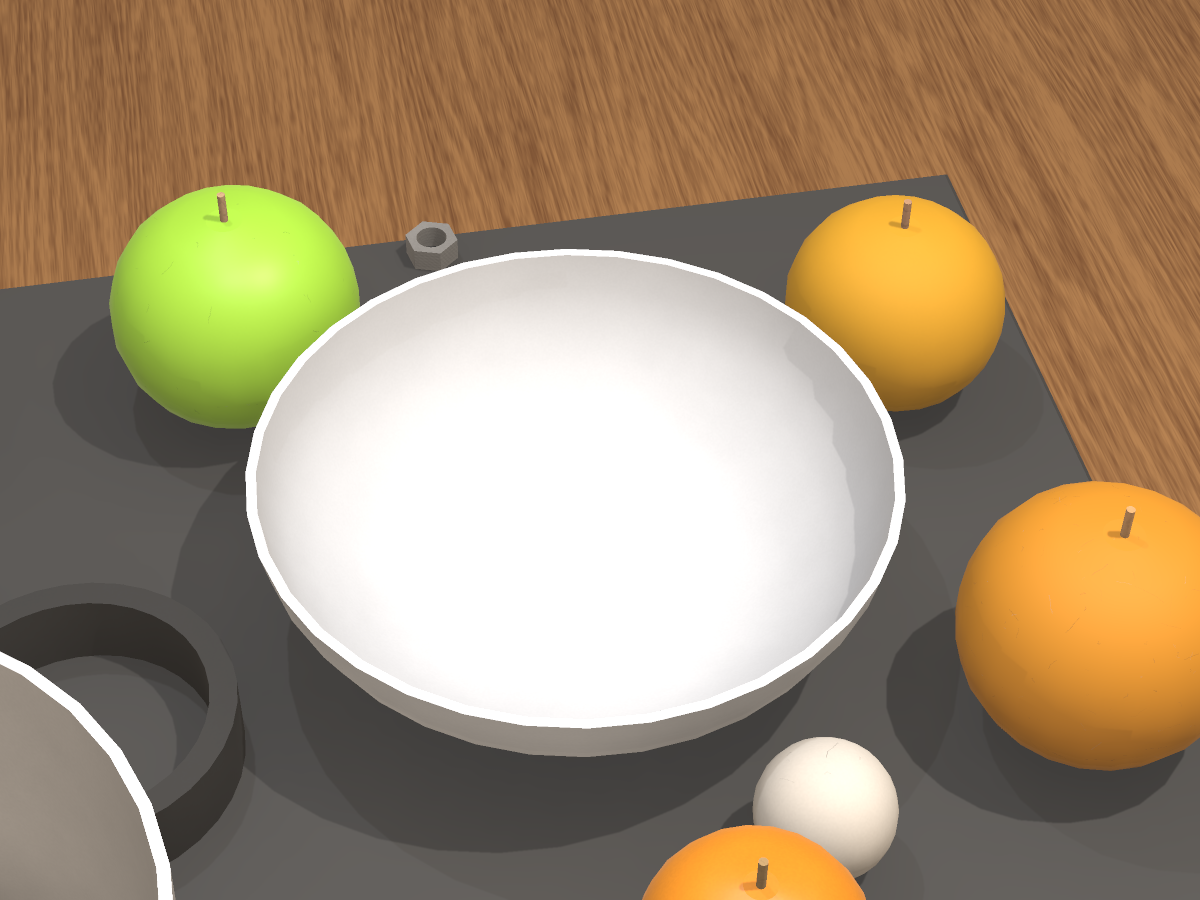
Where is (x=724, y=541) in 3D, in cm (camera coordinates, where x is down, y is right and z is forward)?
(2.8, 3.9, 73.6)

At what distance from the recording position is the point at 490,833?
26.21 inches

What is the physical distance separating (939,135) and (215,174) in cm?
61.1

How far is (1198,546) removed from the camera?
25.51 inches

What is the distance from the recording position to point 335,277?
74.4 centimetres

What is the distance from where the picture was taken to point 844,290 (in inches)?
29.26

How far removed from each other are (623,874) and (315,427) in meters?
0.170

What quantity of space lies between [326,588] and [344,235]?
4.074 ft

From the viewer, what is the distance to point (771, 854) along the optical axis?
23.40 inches

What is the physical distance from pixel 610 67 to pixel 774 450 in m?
1.376

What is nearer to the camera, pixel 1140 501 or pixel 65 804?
pixel 65 804

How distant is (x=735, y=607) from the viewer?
717 millimetres

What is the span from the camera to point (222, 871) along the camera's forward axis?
0.656m

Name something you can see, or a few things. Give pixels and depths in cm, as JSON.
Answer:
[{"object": "nut", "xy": [431, 238], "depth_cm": 83.8}]

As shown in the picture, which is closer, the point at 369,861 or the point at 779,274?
the point at 369,861

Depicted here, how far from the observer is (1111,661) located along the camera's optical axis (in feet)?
2.074

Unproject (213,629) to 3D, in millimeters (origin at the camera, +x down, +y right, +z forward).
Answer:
(54, -117, 716)
